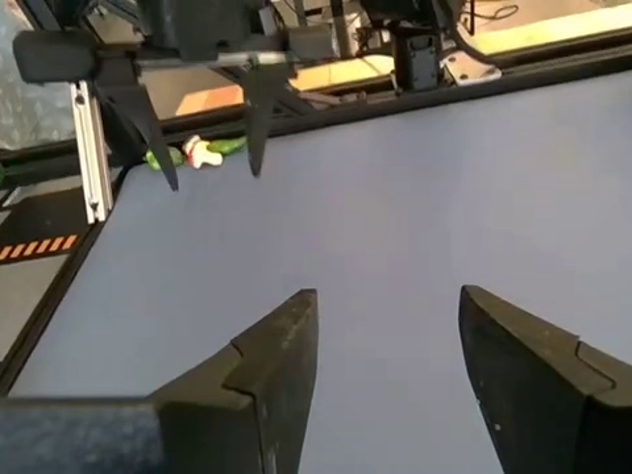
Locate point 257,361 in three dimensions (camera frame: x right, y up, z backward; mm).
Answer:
(-9, -19, -68)

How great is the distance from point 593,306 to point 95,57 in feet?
1.10

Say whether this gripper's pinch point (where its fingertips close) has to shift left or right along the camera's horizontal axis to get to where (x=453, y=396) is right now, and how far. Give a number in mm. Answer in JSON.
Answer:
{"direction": "right", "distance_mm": 61}

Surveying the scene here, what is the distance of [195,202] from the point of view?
0.45m

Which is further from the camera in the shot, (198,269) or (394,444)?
(198,269)

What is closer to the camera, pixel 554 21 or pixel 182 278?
pixel 182 278

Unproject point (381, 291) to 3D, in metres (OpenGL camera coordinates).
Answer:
(0.048, -0.040, -0.308)

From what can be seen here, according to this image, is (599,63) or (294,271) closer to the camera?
(294,271)

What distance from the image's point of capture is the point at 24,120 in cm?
266.2

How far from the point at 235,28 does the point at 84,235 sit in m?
0.32

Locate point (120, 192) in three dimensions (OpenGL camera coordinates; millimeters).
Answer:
(-222, 51, -503)

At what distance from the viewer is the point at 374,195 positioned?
1.279ft

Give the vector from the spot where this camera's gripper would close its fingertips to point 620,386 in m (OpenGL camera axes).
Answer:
(0.025, -0.003, 0.052)

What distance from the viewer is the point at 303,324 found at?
0.270 ft

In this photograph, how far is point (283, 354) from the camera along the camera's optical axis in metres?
0.07

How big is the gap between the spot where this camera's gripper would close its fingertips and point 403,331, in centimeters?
18.2

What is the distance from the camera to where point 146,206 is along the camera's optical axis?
1.535 feet

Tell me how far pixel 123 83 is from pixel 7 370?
0.791 feet

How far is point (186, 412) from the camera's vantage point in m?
0.04

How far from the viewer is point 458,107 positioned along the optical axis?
46.9 cm

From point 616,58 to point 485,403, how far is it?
1.673ft

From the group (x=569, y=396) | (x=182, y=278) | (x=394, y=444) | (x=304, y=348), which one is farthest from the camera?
(x=182, y=278)

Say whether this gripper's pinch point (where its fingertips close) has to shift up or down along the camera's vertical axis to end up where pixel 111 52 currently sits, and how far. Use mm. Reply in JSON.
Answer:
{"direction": "up", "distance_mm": 126}

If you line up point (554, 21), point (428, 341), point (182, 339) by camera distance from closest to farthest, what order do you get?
point (428, 341) < point (182, 339) < point (554, 21)

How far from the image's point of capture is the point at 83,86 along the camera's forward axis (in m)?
0.47

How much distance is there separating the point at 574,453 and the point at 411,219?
303mm

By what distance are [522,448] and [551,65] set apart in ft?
1.65
